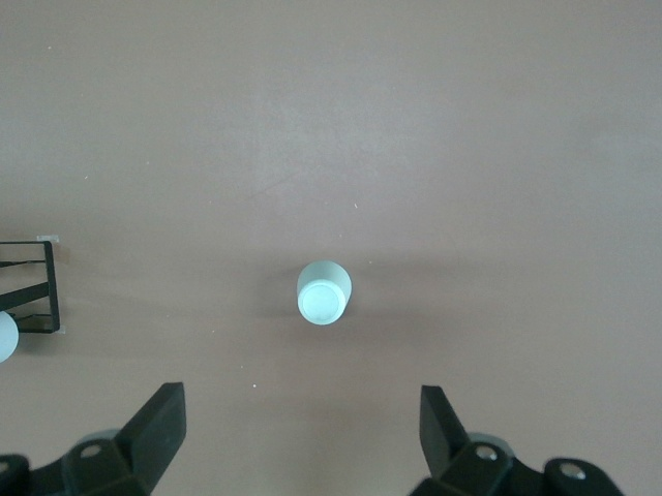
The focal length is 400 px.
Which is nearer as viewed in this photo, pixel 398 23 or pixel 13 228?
pixel 398 23

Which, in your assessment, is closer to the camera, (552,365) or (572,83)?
(572,83)

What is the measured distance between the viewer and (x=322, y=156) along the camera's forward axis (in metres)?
0.534

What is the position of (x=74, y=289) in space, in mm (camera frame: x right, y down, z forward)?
(-367, 57, 563)

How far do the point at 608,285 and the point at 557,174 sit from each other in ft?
0.571

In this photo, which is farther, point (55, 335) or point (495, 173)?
point (55, 335)

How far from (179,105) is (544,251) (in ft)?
1.740

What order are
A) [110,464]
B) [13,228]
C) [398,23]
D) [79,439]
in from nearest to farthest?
[110,464], [398,23], [13,228], [79,439]

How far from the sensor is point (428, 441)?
0.435ft

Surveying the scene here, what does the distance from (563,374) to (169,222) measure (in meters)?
0.597

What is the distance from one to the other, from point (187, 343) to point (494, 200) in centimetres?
47.3

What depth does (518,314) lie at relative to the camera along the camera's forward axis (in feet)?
1.835

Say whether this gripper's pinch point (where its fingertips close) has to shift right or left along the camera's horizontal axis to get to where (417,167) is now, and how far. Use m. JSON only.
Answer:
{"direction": "right", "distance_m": 0.122}

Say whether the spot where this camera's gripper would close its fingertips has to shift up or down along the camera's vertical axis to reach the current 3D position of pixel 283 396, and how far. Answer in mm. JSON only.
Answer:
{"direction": "down", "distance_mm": 154}

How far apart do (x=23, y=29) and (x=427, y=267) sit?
617 millimetres

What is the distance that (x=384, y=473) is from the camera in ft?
1.957

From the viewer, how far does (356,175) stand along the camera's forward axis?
0.536 metres

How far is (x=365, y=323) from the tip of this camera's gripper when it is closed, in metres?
0.408

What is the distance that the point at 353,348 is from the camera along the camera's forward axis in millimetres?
570

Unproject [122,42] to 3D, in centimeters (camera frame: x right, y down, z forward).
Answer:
(-27.5, -27.0, 51.7)

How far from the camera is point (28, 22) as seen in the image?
1.691 feet

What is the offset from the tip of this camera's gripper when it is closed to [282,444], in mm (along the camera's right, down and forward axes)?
(-65, 231, 429)

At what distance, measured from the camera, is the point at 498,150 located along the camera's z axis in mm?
528

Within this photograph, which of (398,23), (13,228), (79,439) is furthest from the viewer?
(79,439)

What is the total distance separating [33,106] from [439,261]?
58.4cm

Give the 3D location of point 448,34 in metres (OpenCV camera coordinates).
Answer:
(0.147, -0.276, 0.510)

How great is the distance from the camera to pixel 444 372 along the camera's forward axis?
0.573 meters
